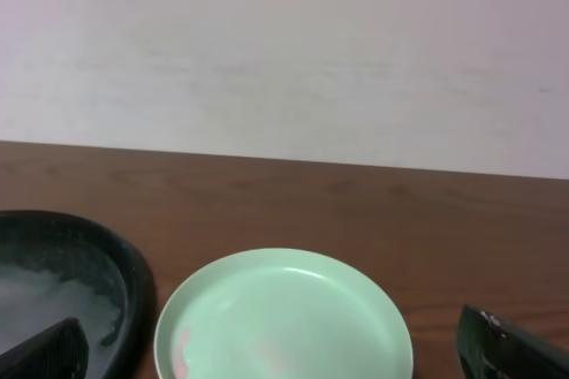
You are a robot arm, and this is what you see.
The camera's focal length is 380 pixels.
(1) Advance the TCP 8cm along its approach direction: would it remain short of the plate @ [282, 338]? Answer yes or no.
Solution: yes
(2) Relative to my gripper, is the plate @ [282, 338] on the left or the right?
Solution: right
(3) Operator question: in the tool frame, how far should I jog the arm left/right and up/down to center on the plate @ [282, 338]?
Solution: 1.7cm right, 14.9cm down
